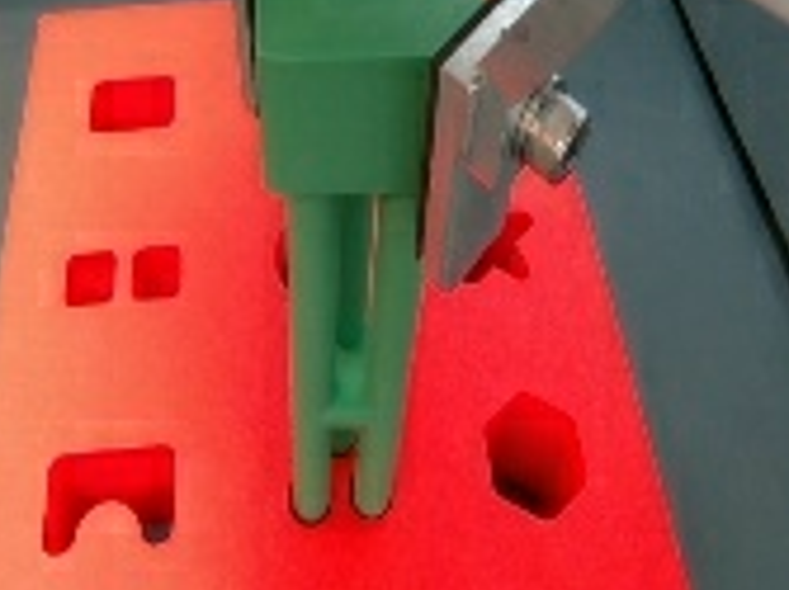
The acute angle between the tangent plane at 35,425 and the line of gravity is 90 degrees.
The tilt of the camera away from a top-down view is 36 degrees.
